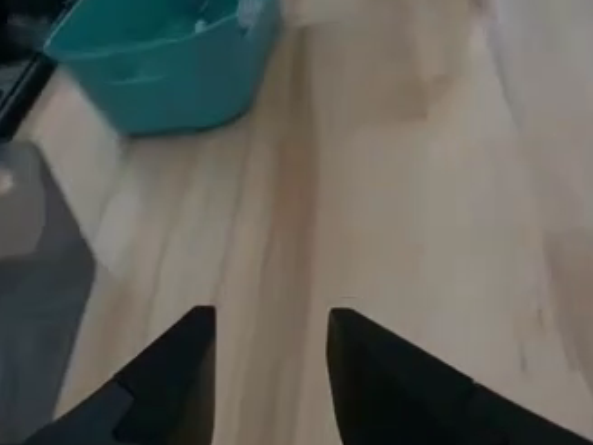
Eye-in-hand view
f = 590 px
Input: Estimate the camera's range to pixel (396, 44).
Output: 44.1 centimetres
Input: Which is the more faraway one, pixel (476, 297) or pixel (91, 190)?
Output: Pixel (91, 190)
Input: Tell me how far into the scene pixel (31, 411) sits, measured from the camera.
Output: 27.5 centimetres
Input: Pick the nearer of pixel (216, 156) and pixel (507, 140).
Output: Pixel (507, 140)
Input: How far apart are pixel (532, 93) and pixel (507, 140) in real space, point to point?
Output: 4.5 centimetres
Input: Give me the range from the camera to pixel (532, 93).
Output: 36.7 centimetres
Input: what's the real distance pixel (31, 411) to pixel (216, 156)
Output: 19.9 centimetres
